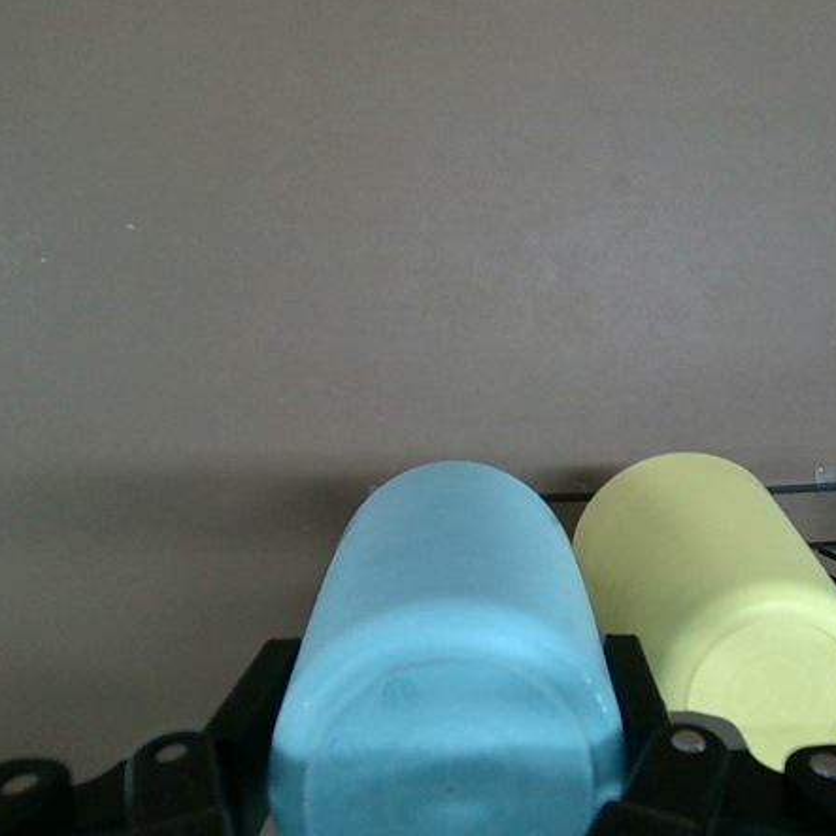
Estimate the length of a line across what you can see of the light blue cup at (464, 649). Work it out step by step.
Real span ≈ 5.0 cm
Endpoints: (302, 649), (601, 649)
Span in the image = 601 − 302 = 299 px
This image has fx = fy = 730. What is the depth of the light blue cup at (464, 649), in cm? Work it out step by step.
Depth = focal length × real span / span in the image = 730 × 5.0 / 299 = 12.2 cm
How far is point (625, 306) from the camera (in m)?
0.335
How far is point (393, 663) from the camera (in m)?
0.113
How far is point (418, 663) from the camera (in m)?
0.113
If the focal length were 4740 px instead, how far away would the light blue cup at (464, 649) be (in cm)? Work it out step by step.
Depth = focal length × real span / span in the image = 4740 × 5.0 / 299 = 79.3 cm
